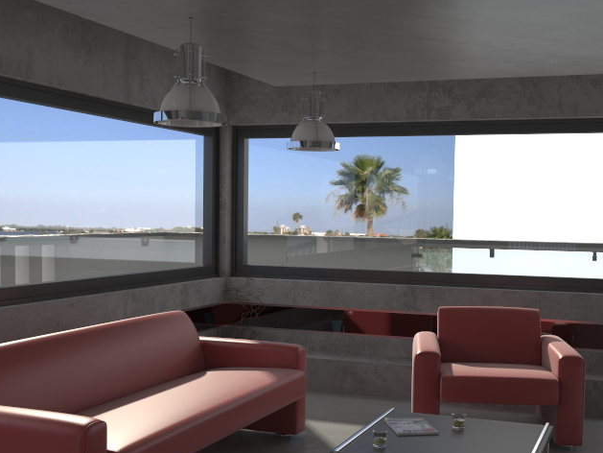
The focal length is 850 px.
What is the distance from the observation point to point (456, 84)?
7544 mm

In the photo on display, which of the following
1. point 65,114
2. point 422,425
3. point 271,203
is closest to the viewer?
point 422,425

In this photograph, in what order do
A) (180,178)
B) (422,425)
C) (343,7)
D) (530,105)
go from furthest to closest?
(180,178), (530,105), (422,425), (343,7)

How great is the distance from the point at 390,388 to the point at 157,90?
127 inches

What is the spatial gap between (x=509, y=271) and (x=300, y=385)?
8.73ft

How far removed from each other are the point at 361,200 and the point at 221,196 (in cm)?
140

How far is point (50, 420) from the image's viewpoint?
3823mm

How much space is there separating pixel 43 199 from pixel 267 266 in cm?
276

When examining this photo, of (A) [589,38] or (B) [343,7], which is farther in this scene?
(A) [589,38]

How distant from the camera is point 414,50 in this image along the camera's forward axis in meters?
5.37

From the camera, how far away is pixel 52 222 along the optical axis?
246 inches

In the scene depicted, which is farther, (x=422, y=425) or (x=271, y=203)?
(x=271, y=203)

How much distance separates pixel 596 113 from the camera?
709cm

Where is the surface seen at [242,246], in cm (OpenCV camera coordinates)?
(-59, 20, 852)

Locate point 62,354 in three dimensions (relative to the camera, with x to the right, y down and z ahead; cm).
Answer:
(-135, 73, 486)

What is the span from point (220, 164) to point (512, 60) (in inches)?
141

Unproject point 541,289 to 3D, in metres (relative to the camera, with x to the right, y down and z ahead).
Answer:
(2.11, 0.55, 7.38)

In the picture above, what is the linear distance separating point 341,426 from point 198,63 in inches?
121

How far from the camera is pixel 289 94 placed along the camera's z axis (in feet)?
26.8

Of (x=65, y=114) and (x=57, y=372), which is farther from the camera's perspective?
(x=65, y=114)

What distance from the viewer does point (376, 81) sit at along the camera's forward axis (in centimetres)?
664

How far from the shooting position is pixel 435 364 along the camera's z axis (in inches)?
229

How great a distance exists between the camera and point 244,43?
17.4ft
